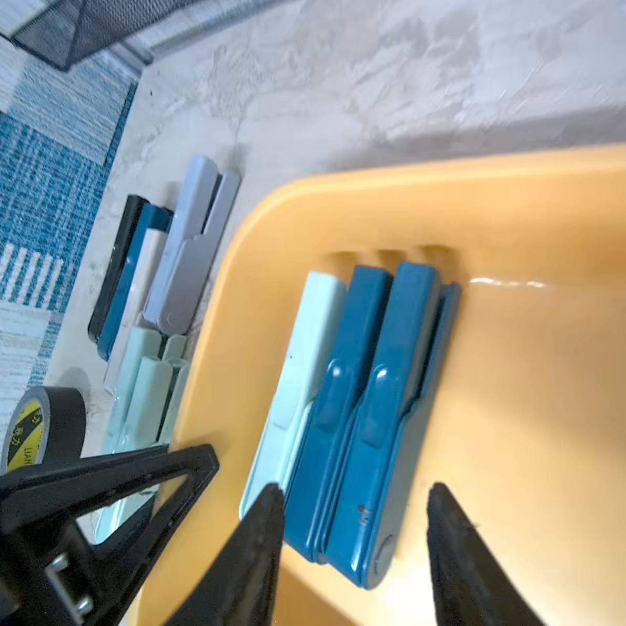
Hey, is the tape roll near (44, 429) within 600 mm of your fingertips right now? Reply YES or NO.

YES.

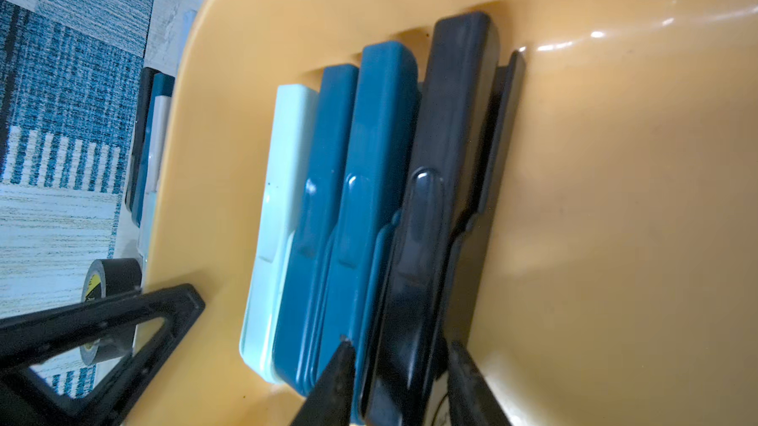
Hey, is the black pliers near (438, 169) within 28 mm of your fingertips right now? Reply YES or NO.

NO.

